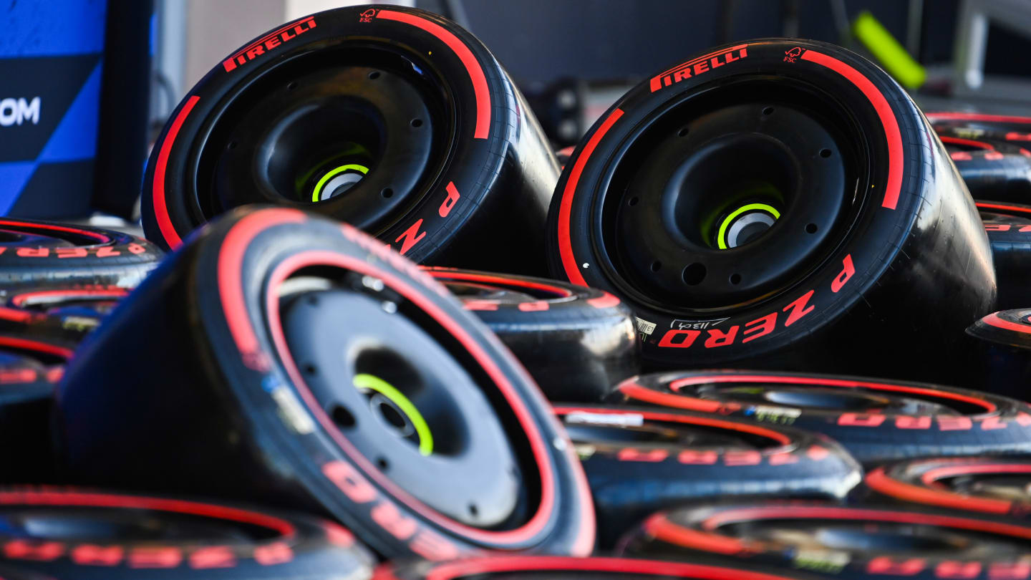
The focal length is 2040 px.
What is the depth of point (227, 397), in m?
2.761
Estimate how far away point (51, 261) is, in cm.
411.4
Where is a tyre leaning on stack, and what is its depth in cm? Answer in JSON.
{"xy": [316, 406], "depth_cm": 287.6}
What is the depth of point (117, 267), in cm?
420.2
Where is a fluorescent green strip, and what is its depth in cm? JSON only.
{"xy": [400, 404], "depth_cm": 320.6}
